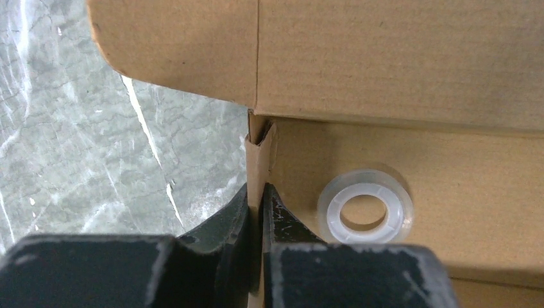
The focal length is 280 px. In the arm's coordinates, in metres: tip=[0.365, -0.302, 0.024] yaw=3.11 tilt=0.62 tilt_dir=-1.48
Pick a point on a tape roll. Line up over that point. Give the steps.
Tape roll: at (369, 182)
Spot straight below the gripper: (262, 181)
Offset right in the picture ≈ 0.058 m
Offset up in the picture ≈ 0.005 m
Picture right, in the arm's axes = (cos(yaw), sin(yaw)) = (cos(3.11), sin(3.11)) = (-1.000, 0.032)
Picture up, in the arm's axes = (-sin(yaw), cos(yaw)) = (-0.032, -1.000)
Move = offset right × picture right + offset up × picture up = 0.058 × (-1.000, 0.032) + 0.005 × (-0.032, -1.000) = (-0.058, -0.003) m
Target = tip + move = (0.365, -0.302) + (-0.058, -0.003) = (0.307, -0.305) m
Length of the move = √((-0.058)² + (-0.003)²) = 0.058 m
Already lined up (within 0.02 m)? 0.058 ≥ 0.02, so no
